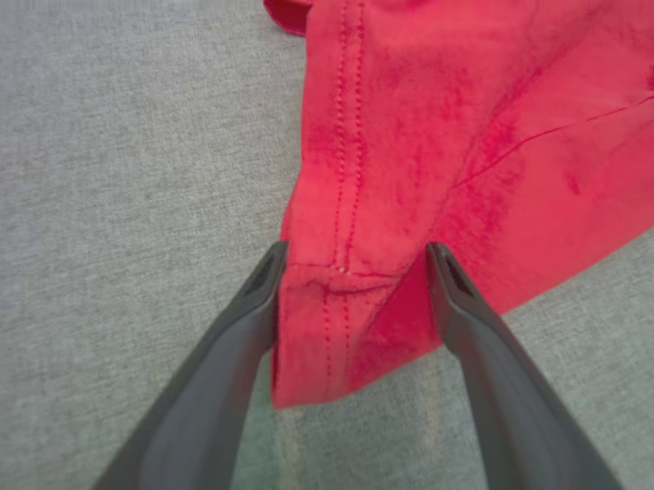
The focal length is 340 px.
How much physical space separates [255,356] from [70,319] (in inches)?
2.39

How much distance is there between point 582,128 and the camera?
4.52 inches

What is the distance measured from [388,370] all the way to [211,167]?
3.49 inches

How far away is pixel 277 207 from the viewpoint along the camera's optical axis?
11.3 cm

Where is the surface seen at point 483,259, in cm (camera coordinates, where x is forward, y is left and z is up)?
(10.8, -5.2, -0.5)

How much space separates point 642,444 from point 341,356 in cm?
10.2

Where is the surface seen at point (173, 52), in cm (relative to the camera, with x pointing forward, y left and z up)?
(13.5, 6.3, 7.9)

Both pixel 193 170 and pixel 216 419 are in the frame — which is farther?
pixel 193 170

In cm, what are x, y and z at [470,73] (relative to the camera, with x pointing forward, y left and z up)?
(8.9, -4.0, 4.8)

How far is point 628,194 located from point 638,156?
1.9 cm

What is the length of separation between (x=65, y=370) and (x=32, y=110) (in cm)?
9.6

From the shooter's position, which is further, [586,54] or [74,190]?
[586,54]

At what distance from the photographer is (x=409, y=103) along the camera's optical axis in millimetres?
89

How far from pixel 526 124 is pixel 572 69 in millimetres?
47

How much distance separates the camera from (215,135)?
0.12 m

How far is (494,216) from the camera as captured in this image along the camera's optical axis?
0.361 feet

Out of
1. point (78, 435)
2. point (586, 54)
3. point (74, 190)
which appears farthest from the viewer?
point (586, 54)

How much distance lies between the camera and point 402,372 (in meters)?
0.10

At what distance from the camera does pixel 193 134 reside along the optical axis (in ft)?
0.40

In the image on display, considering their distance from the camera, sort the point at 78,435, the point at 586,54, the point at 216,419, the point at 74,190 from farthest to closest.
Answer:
the point at 586,54
the point at 74,190
the point at 78,435
the point at 216,419

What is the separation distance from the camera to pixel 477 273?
0.351 feet

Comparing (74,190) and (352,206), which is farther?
(74,190)

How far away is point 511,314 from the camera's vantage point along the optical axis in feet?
0.35
